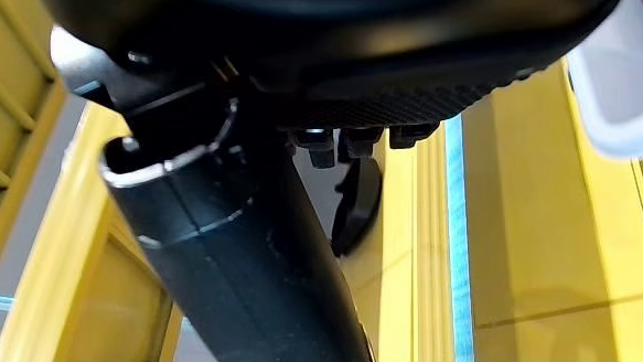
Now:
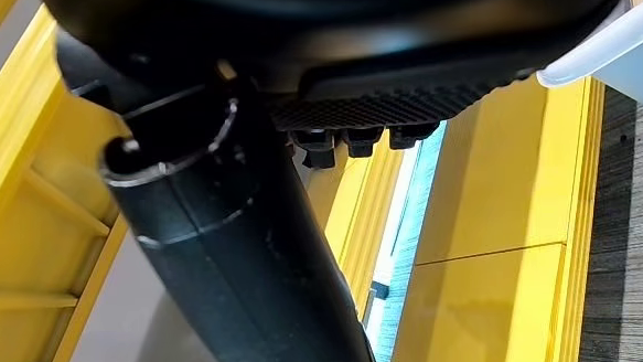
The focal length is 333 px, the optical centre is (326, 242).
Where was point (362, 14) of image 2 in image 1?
on the gripper
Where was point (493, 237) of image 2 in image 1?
[566, 291]
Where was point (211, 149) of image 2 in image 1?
on the gripper
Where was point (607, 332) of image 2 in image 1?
out of view
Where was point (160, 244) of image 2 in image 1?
on the gripper
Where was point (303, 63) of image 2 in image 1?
on the gripper
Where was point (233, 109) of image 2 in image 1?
on the gripper
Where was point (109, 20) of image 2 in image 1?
on the gripper
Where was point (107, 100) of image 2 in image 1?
on the gripper
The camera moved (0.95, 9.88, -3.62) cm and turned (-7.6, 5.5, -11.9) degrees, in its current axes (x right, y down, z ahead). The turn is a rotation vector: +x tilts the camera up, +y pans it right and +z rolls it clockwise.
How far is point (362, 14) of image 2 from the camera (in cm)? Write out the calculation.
Same point in image 1: it moves with the camera, so can't triangulate
Depth ≈ 4.7 cm
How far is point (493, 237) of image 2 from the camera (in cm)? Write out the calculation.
Same point in image 1: (566, 291)
Lens distortion: small
With the camera's turn undone = (566, 291) rotated by (7.6, -5.5, 11.9) degrees = (507, 287)
Shift in y = 287 - 237 = 50 px
Pixels from centre = 287 - 242 = 45 px
Depth = (focal length * move down - pixels from centre * move ahead) / shift = (333 * 9.88 - 45 * (-3.62)) / 50 = (3290.04 - (-162.9)) / 50 = 3452.94 / 50 = 69.1 cm
